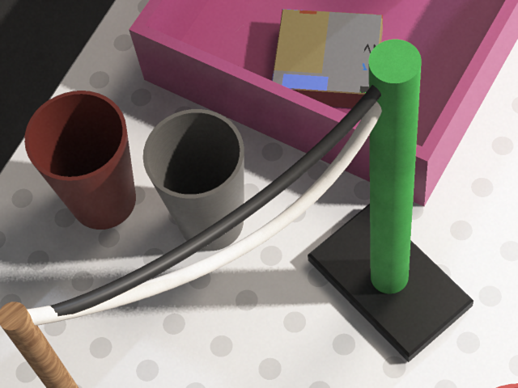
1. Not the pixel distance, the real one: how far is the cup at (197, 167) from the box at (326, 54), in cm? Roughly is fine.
15
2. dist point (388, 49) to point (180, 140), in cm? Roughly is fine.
28
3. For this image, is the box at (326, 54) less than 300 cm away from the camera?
Yes.
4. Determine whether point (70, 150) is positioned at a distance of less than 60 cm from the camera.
No.
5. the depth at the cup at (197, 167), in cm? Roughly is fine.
97
